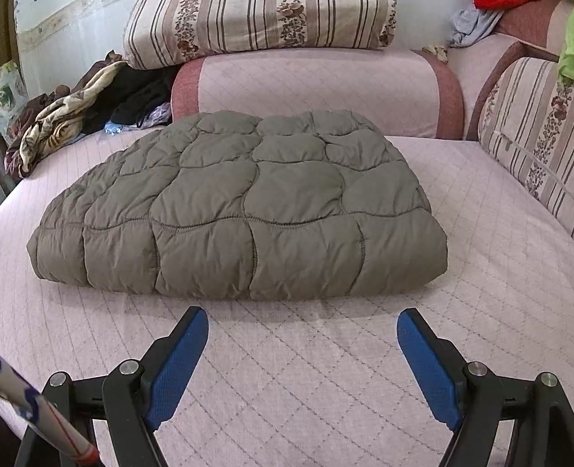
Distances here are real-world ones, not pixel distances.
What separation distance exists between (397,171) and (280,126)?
7.76 inches

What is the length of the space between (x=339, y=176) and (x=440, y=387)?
0.272 meters

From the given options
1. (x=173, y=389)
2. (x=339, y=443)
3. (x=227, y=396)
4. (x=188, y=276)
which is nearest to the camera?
(x=173, y=389)

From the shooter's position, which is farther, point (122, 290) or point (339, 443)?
point (122, 290)

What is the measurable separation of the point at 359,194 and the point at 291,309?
0.143 m

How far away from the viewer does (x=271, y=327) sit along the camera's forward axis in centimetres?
27.5

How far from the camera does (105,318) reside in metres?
0.273

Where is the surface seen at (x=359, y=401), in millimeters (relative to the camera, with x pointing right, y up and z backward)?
(63, -149, -208)

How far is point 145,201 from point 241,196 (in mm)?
106

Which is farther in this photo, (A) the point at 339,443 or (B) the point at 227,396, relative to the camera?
(B) the point at 227,396

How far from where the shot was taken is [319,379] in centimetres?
22.8

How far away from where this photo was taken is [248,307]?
0.965 feet

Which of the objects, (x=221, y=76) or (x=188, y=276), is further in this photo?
(x=221, y=76)

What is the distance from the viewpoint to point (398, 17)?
655mm

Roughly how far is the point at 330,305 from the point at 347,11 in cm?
67.4

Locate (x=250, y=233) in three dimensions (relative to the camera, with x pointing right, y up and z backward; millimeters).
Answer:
(-34, 0, -254)

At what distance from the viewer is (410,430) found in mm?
181

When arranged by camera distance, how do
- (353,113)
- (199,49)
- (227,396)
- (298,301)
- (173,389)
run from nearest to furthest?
(173,389)
(227,396)
(298,301)
(353,113)
(199,49)

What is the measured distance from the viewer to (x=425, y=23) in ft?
2.155

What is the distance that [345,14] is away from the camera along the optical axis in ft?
1.717

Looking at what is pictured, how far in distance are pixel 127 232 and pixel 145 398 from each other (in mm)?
229

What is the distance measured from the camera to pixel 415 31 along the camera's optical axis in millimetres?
682

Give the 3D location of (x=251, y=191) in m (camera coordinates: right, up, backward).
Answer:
(-0.036, 0.042, -0.279)
